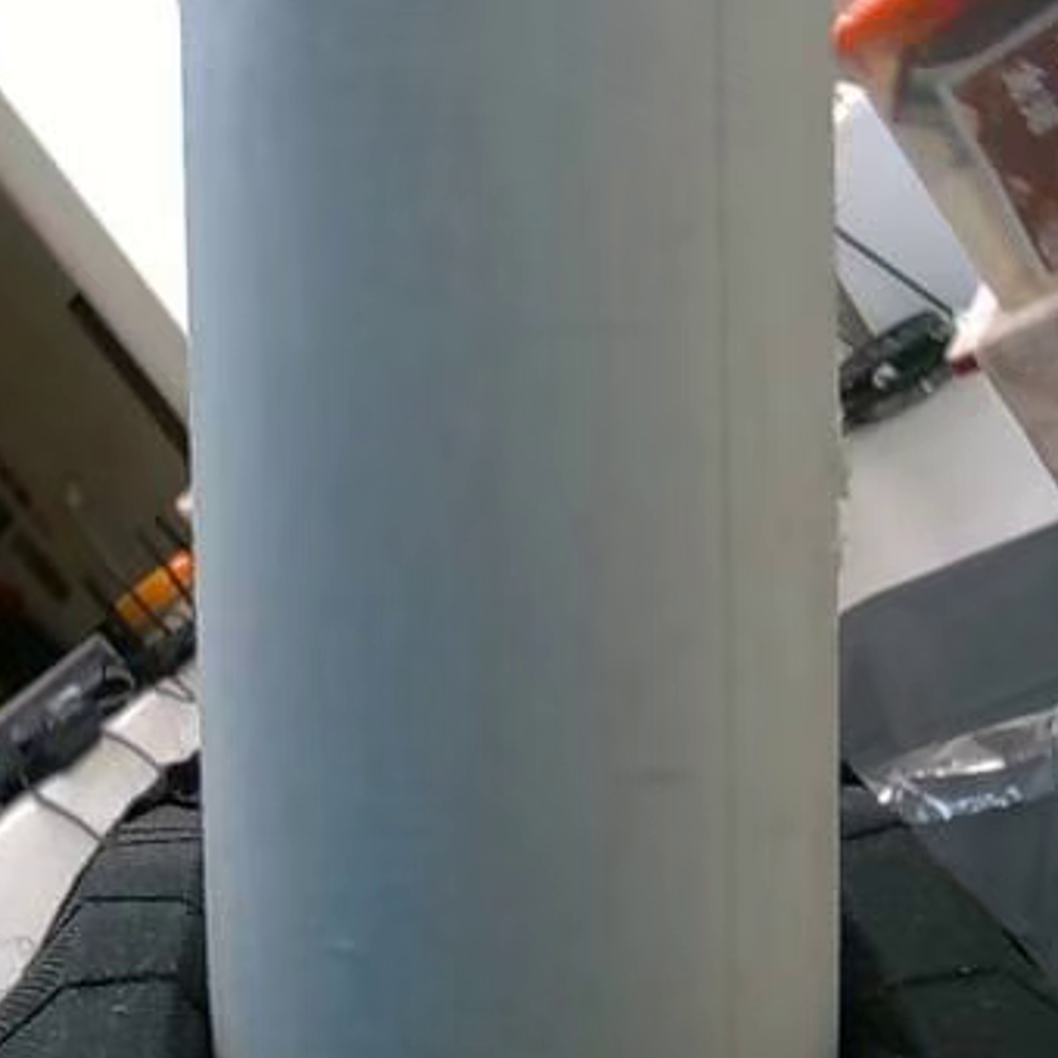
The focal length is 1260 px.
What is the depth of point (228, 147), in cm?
6.1
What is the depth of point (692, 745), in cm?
5.8
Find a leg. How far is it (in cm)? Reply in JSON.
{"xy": [511, 748], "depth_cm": 5.7}
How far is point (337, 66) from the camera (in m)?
0.06
